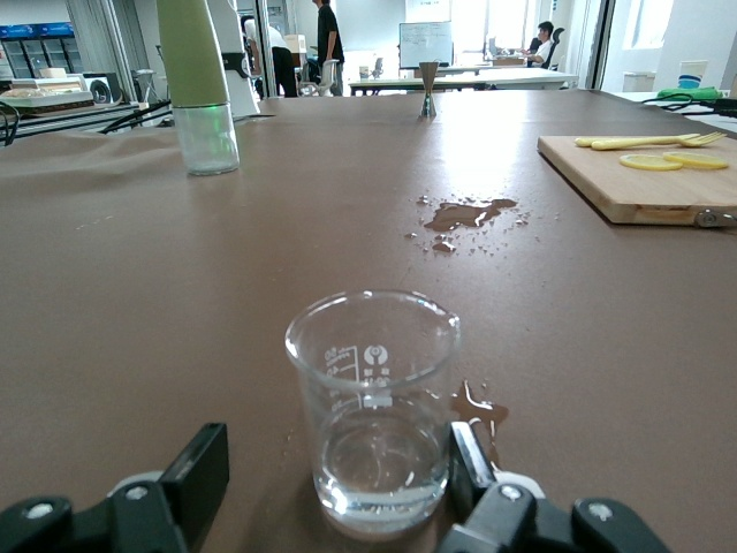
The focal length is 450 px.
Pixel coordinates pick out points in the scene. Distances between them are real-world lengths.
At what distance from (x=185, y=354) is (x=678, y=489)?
20.8 centimetres

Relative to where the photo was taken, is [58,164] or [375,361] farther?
[58,164]

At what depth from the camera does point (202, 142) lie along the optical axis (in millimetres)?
560

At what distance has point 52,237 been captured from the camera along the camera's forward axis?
1.247 ft

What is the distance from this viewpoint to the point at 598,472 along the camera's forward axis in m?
0.15

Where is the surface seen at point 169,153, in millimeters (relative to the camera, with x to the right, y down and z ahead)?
(-320, -198, 703)

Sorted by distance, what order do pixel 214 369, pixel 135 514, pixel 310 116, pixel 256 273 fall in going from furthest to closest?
pixel 310 116 → pixel 256 273 → pixel 214 369 → pixel 135 514

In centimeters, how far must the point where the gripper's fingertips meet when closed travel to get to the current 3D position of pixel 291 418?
2.5

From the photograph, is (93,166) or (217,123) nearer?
(217,123)

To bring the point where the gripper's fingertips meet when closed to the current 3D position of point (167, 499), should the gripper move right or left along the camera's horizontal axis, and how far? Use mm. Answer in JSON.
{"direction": "left", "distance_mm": 42}

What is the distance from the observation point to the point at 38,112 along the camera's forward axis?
5.174 ft

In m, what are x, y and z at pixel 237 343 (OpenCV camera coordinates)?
(-0.068, 0.033, 0.227)

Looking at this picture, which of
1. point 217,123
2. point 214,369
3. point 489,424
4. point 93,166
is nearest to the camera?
point 489,424

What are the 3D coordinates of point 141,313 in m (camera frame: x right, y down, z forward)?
(-0.134, 0.021, 0.258)

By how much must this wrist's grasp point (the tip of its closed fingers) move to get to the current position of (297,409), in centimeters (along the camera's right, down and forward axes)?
(-1.9, -0.6, 1.8)

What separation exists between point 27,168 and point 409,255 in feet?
2.00

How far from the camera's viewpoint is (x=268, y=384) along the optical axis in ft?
0.65

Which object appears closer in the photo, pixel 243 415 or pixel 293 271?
pixel 243 415

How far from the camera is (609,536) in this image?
93 millimetres

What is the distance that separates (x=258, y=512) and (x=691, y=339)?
210mm

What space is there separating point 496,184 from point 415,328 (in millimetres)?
320

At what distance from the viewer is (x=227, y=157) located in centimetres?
58.4

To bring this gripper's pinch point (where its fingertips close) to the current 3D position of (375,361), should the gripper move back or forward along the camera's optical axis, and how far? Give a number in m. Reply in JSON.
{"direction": "forward", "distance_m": 0.026}

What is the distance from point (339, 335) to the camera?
0.20 m

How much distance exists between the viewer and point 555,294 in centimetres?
26.0

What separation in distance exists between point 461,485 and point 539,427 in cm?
5.3

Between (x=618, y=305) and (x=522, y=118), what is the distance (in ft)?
2.66
